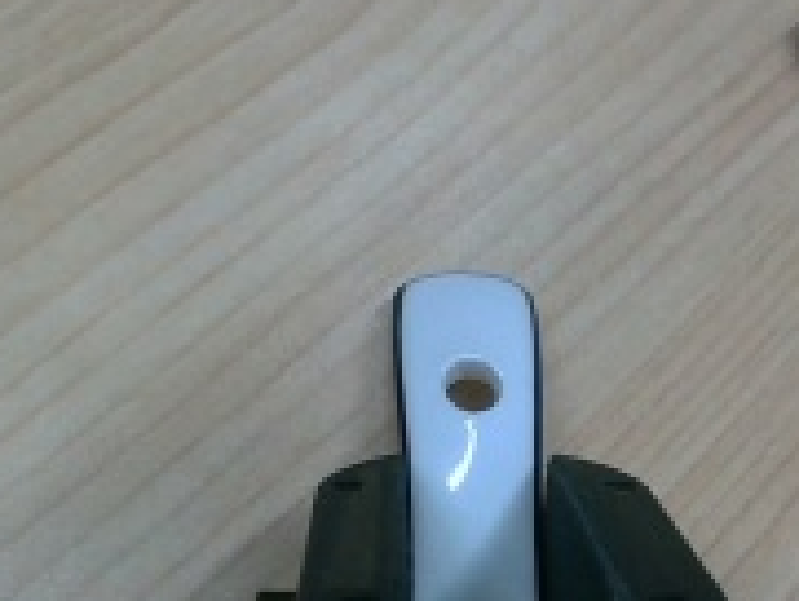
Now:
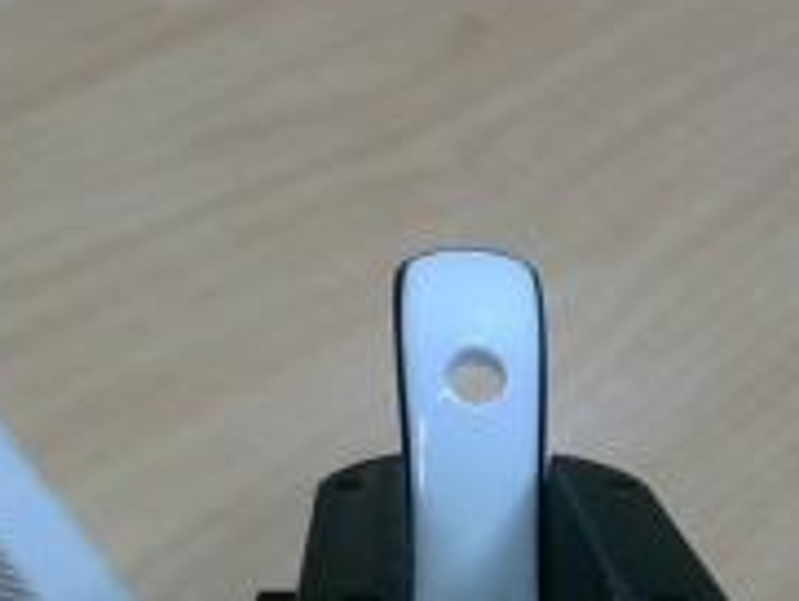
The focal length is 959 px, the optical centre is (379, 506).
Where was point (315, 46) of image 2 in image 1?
out of view
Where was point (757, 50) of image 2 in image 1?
out of view
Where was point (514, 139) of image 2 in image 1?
out of view
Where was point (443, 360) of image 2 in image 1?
moved
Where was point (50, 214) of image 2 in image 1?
out of view
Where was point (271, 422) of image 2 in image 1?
out of view
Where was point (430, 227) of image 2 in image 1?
out of view
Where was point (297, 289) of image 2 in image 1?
out of view
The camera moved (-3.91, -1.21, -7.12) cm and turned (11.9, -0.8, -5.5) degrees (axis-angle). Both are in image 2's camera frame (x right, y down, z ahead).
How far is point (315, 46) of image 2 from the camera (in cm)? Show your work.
Match in image 1: out of view, so can't triangulate
Estimated depth ≈ 28.1 cm
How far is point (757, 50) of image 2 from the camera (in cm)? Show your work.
Match in image 1: out of view, so can't triangulate
Estimated depth ≈ 28.8 cm
